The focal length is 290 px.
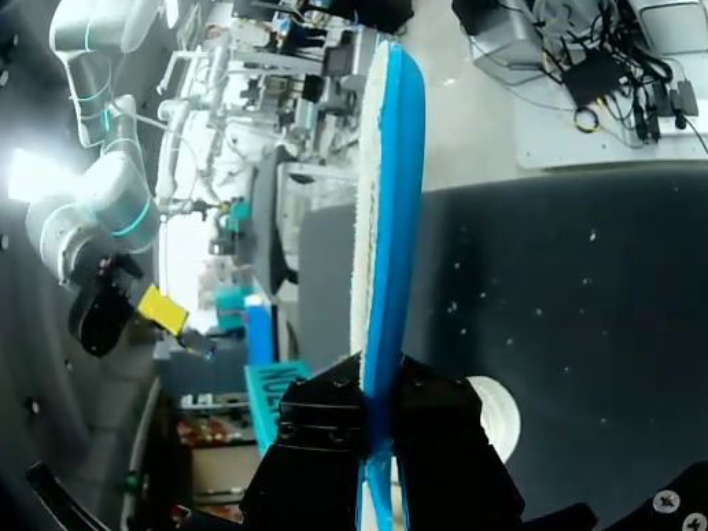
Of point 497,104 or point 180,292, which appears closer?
point 497,104

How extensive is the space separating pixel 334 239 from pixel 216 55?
1.674 m

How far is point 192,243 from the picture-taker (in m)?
5.015

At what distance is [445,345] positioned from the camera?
0.256m

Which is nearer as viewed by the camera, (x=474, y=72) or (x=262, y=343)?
(x=474, y=72)

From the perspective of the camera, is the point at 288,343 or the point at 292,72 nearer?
the point at 288,343

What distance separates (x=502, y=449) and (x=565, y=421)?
0.057m

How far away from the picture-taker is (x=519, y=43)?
1.729 ft

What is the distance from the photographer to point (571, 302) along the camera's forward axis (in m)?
0.144

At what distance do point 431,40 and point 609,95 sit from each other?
1.208 m

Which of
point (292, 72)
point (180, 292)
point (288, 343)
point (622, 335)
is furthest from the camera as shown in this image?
point (180, 292)

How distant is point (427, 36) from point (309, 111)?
72.71 inches

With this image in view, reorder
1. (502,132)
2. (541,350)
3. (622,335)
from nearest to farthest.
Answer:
(622,335) → (541,350) → (502,132)

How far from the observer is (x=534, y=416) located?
16.1 cm

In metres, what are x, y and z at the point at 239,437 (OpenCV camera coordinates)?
(-1.699, 2.453, 3.406)

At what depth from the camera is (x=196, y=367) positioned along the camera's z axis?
160.5 centimetres

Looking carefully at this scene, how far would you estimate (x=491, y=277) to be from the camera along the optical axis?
206mm

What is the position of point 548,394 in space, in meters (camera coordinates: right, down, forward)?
(0.131, 0.092, 0.153)

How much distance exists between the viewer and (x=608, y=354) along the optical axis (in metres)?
0.116

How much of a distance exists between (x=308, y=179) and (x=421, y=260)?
121.8 cm

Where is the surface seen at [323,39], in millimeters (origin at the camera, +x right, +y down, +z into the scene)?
(-325, -1940, 1935)

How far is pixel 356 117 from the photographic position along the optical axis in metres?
1.982

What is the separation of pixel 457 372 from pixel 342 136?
7.579 feet
